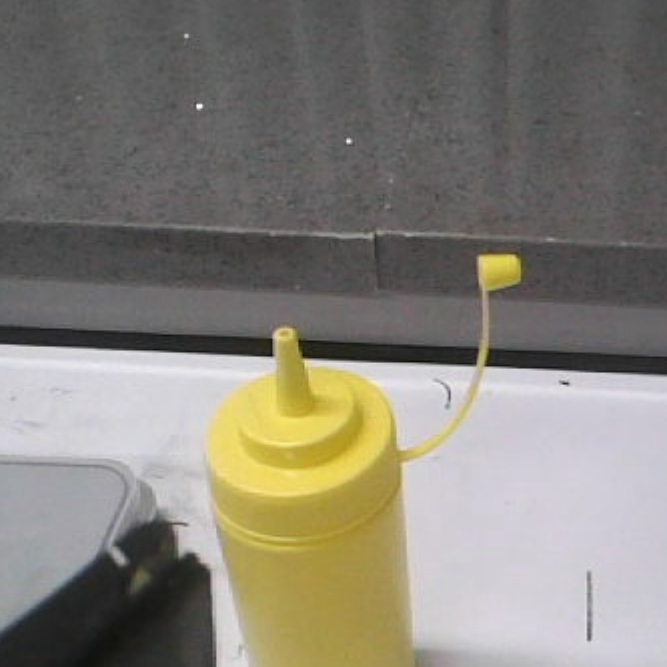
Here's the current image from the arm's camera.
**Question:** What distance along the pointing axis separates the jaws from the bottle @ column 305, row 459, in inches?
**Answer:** Looks like 6 in.

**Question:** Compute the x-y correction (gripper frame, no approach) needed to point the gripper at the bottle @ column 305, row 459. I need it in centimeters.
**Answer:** It's 5 cm to the left and 7 cm down in the gripper's frame.

